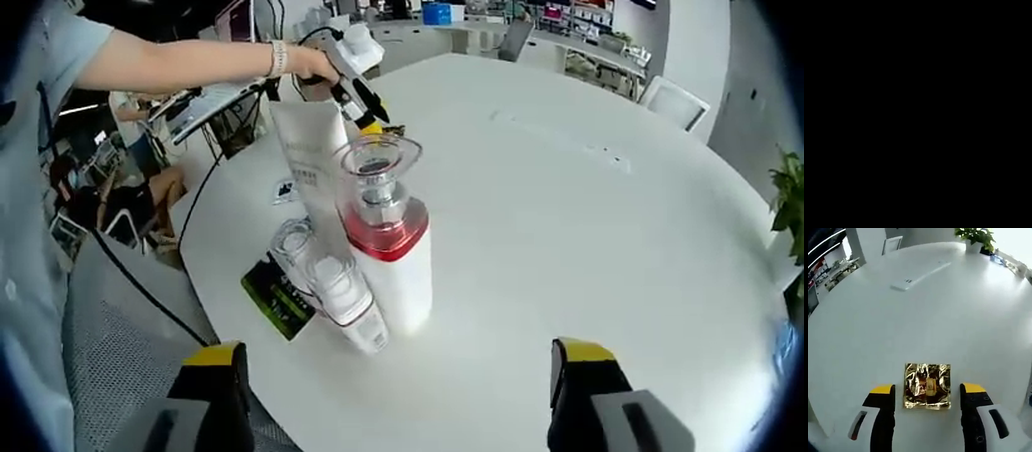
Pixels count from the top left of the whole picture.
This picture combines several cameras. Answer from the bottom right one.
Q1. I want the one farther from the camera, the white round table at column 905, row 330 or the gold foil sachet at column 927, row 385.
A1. The white round table, I'd say.

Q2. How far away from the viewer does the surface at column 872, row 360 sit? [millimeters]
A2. Close to 141 mm.

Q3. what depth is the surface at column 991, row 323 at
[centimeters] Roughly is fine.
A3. Around 15 cm.

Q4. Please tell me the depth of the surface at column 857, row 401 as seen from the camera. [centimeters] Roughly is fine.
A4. Depth: 11 cm.

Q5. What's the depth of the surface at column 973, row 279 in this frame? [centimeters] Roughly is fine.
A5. It's roughly 23 cm from the lens.

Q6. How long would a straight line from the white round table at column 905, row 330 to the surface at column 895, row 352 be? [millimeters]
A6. About 39 mm, straight-line.

